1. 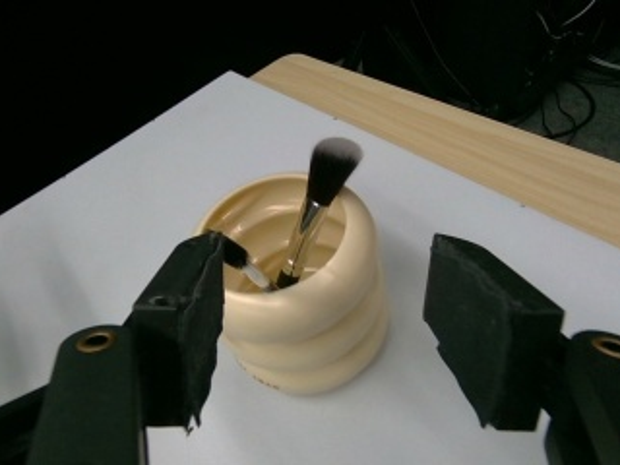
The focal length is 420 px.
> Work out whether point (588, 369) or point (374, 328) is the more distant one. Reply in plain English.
Checking point (588, 369) against point (374, 328), the farther from the camera turns out to be point (374, 328).
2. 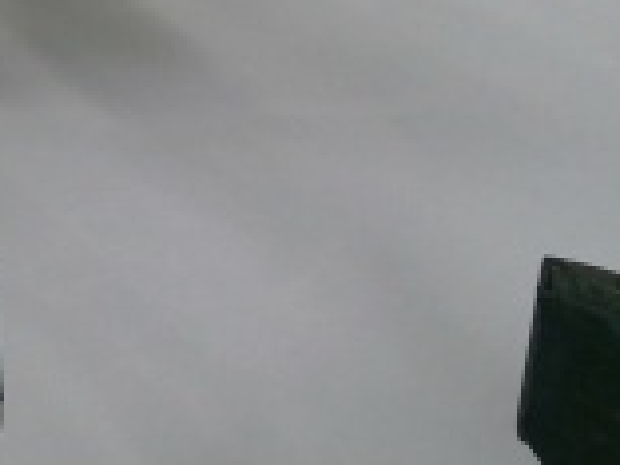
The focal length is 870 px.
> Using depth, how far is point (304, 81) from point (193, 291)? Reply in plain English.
Measured point to point, point (304, 81) and point (193, 291) are 71 mm apart.
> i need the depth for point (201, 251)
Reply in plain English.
The camera is separated from point (201, 251) by 201 mm.
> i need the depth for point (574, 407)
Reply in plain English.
Point (574, 407) is at a depth of 96 mm.
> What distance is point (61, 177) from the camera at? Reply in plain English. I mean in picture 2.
The camera's distance to point (61, 177) comes out to 216 mm.
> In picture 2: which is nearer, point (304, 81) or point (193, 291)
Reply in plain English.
Of point (304, 81) and point (193, 291), nearest the camera position is point (193, 291).
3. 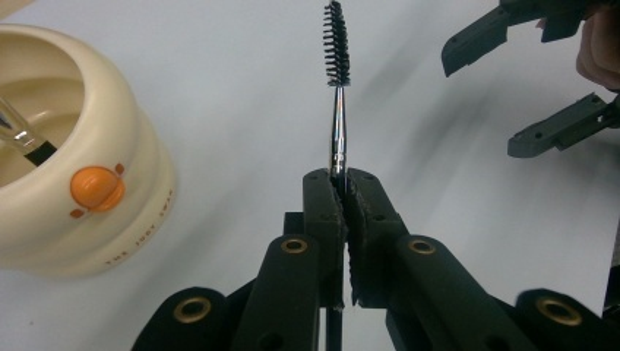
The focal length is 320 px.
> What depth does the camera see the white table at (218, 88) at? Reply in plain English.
The estimated depth of the white table at (218, 88) from the camera is 255 mm.
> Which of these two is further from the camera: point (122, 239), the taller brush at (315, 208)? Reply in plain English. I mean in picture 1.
Seen from the camera, of point (122, 239) and the taller brush at (315, 208) the further one is point (122, 239).
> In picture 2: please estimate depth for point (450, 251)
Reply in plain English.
From where the picture was taken, point (450, 251) is about 200 mm away.
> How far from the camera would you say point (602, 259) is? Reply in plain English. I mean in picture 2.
The scene depth at point (602, 259) is 198 mm.
